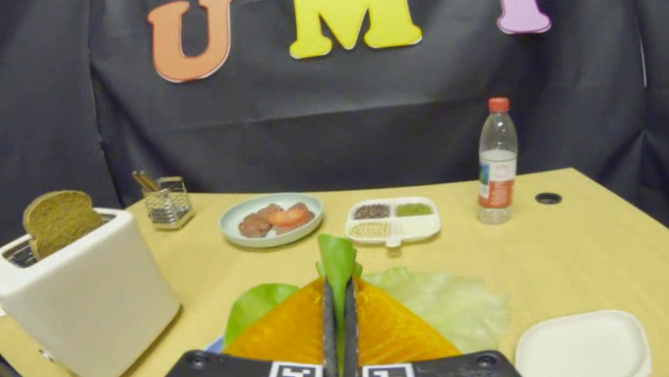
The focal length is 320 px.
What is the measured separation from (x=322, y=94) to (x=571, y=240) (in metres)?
0.68

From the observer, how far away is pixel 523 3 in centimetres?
58.6

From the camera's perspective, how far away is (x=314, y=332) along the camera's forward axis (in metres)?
0.10

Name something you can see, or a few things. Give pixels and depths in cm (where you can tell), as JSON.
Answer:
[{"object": "white tray", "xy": [582, 357]}, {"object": "clear plastic bottle", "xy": [498, 162]}, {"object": "small wire holder", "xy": [168, 203]}, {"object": "toaster", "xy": [79, 295]}, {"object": "wooden table", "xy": [600, 261], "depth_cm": 30.0}, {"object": "leafy greens", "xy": [336, 263]}]

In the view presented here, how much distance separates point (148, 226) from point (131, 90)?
51.5cm

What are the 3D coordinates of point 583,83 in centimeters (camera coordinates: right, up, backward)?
(69.9, 30.3, -63.1)

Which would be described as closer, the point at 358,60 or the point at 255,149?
the point at 358,60

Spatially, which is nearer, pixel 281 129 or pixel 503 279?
pixel 503 279

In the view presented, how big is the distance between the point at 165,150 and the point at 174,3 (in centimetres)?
53.4

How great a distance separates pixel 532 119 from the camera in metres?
0.72

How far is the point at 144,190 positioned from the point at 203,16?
599 millimetres

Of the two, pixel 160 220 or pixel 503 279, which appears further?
pixel 160 220

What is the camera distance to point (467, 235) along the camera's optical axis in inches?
18.47

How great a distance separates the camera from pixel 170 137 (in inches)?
34.23

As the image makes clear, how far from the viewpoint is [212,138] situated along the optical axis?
85.9 cm

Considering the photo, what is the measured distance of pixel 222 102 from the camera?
0.82 m

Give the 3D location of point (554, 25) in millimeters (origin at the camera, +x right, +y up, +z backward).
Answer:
(602, 481, -590)

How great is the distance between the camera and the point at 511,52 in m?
0.65
